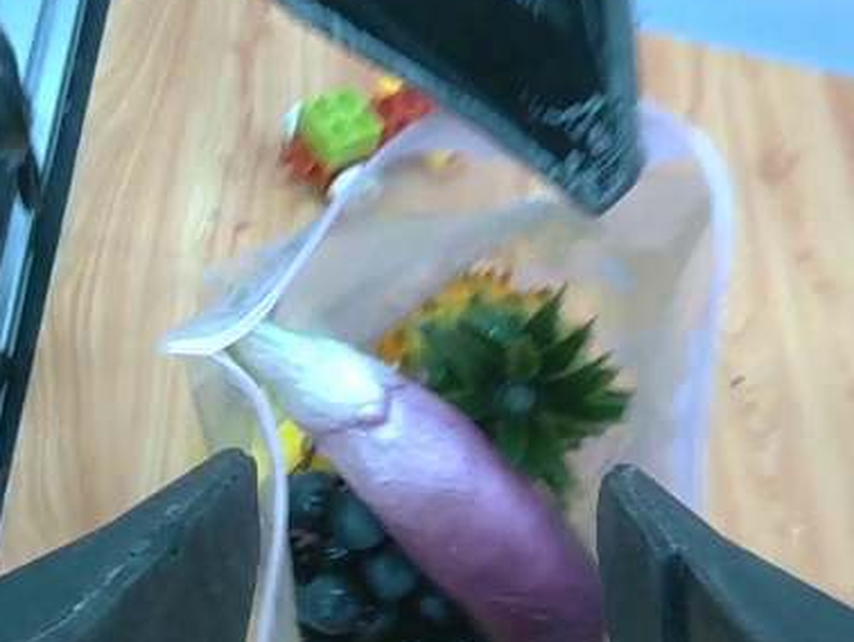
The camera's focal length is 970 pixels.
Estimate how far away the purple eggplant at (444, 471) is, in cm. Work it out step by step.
True span ≈ 3.5 cm
Edges: (386, 528), (482, 435)
Span in pixels = √((482 − 386)² + (528 − 435)²) = 134 px
Depth = focal length × true span / span in pixels = 970 × 3.5 / 134 = 25.3 cm
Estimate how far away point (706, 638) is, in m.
0.082
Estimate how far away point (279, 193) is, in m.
0.525
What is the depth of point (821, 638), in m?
0.077
